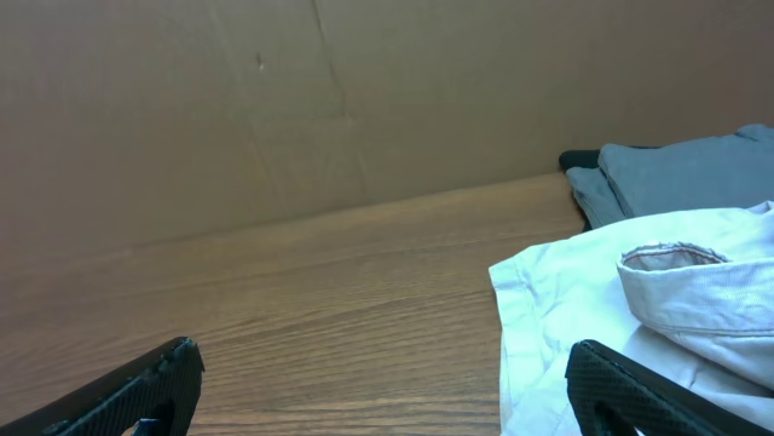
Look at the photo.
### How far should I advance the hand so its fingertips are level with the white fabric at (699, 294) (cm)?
About 10.2cm

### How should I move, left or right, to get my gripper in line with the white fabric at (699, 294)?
Right

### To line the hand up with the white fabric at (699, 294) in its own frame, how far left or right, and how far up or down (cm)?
Right 16.9cm, then down 5.4cm

